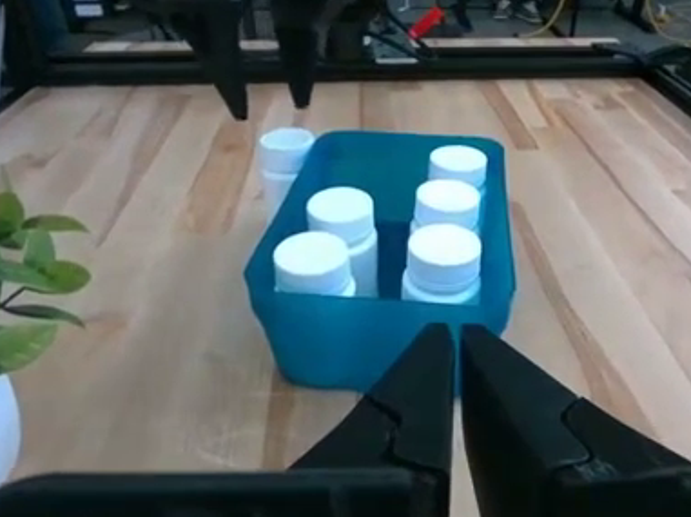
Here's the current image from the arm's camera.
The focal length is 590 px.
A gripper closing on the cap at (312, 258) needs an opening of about 3 centimetres.
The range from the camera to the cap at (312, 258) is 28 centimetres.
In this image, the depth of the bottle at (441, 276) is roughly 27 centimetres.
